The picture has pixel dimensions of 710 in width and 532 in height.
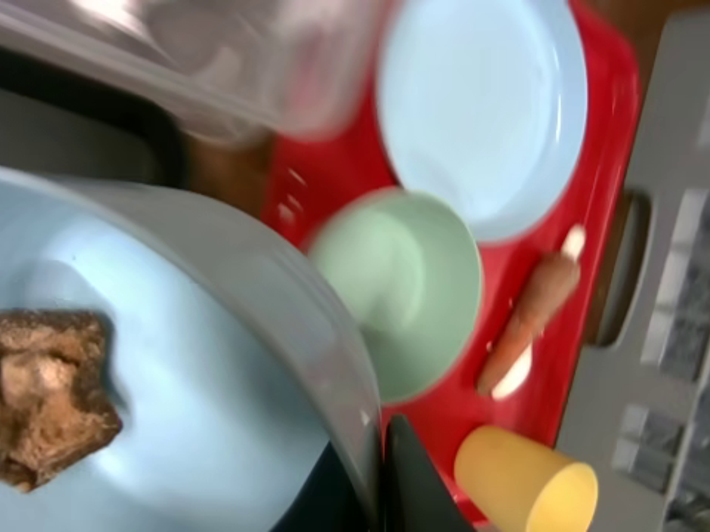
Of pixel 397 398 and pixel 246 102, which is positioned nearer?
pixel 246 102

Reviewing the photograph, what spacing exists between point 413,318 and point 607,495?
260 millimetres

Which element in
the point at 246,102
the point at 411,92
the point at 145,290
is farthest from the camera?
the point at 411,92

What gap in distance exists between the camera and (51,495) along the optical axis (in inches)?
4.97

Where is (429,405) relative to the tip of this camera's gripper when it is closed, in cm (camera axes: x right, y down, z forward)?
(5.1, 6.9, 25.5)

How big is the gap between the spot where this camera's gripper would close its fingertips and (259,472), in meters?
0.058

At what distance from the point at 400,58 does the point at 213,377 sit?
227 millimetres

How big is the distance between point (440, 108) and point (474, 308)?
130 millimetres

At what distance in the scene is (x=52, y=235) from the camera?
0.385 ft

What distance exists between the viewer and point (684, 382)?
0.368 metres

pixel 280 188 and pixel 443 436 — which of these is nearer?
pixel 280 188

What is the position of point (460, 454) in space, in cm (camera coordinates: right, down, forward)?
(8.3, 14.7, 36.9)

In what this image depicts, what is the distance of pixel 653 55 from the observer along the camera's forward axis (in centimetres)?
41.7

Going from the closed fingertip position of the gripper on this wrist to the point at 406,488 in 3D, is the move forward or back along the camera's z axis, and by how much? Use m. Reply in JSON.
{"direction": "back", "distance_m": 0.032}

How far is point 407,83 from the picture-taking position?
0.291 m

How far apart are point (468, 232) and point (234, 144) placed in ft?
0.456

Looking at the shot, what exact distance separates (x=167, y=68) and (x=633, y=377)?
1.363 feet

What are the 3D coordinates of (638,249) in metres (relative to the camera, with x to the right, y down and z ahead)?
(0.256, -0.015, 0.418)

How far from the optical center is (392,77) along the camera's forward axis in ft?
0.936

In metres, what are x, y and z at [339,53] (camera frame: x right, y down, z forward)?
(-0.008, -0.118, 0.267)

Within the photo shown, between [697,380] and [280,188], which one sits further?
[697,380]

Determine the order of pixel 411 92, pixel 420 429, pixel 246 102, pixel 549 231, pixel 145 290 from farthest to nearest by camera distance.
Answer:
1. pixel 549 231
2. pixel 420 429
3. pixel 411 92
4. pixel 246 102
5. pixel 145 290

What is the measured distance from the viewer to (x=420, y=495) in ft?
0.200

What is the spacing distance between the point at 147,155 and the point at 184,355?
13.4 cm

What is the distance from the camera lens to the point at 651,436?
1.253 ft

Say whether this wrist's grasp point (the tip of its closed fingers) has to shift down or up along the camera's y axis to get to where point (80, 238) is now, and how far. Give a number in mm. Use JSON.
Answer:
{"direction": "up", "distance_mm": 41}

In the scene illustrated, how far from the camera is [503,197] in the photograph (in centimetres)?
34.7
